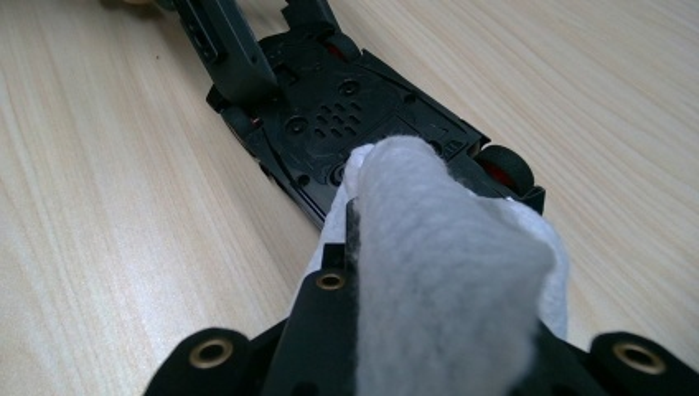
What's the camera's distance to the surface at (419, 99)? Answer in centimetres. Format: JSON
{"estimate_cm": 14.7}
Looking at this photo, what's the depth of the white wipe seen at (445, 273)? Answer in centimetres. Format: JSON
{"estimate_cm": 6.4}
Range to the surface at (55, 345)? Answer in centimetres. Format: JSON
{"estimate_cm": 11.7}
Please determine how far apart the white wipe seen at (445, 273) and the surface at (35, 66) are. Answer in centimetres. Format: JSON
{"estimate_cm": 22.8}
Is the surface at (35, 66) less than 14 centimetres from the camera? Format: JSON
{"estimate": false}
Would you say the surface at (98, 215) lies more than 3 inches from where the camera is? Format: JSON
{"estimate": true}
